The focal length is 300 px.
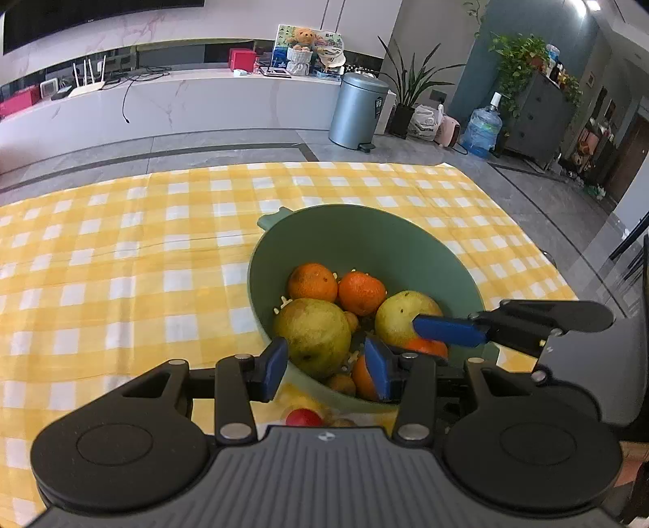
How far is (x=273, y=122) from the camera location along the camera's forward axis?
1493 millimetres

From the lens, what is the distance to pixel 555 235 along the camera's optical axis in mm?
1578

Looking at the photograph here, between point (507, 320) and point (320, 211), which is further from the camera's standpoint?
point (320, 211)

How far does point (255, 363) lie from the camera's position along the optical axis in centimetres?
11.0

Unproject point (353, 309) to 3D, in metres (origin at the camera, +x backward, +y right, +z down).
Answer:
(-0.274, 0.025, 0.034)

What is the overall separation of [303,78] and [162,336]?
1.60m

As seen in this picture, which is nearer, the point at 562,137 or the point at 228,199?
the point at 228,199

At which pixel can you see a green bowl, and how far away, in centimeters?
[365,236], 30.2 centimeters

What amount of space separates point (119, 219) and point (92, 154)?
1280mm

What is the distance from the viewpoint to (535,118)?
2.06 m

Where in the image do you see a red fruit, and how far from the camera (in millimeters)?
[303,418], 198 millimeters

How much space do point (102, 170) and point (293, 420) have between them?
1.38m

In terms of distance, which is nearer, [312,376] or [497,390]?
[497,390]

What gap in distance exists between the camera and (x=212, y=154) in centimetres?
123.9

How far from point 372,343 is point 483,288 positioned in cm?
30.6

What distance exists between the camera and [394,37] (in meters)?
1.51

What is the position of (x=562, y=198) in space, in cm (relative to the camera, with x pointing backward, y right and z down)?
(-229.0, 238.5, -74.1)

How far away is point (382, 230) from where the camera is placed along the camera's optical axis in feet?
0.97

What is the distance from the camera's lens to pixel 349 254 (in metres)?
0.31
